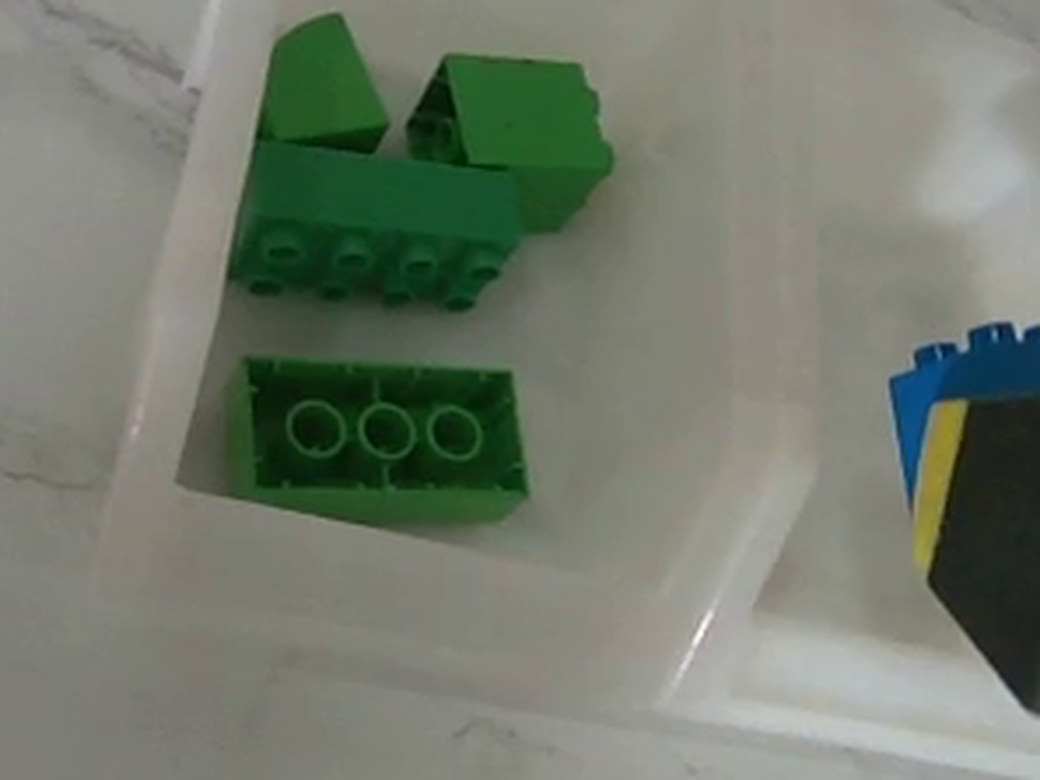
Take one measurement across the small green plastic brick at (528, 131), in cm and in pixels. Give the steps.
Real size: about 4.7 cm
Endpoints: (439, 72), (599, 179)
Size in pixels = sqrt((599 - 439)^2 + (179 - 72)^2) = 192 px
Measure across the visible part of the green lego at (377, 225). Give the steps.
Real size: about 3.1 cm
Endpoints: (369, 291), (387, 159)
Size in pixels = sqrt((387 - 369)^2 + (291 - 159)^2) = 133 px
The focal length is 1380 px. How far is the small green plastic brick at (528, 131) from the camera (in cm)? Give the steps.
Distance from the camera = focal length * real size / size in pixels = 1380 * 4.7 / 192 = 33.8 cm
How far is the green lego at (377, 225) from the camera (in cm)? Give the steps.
Distance from the camera = focal length * real size / size in pixels = 1380 * 3.1 / 133 = 32.2 cm
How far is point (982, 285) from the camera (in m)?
0.405
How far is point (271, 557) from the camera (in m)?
0.262
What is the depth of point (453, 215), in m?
0.316
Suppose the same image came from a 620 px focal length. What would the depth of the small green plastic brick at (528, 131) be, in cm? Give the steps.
Distance from the camera = focal length * real size / size in pixels = 620 * 4.7 / 192 = 15.2 cm
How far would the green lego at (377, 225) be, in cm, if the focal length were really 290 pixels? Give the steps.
Distance from the camera = focal length * real size / size in pixels = 290 * 3.1 / 133 = 6.8 cm
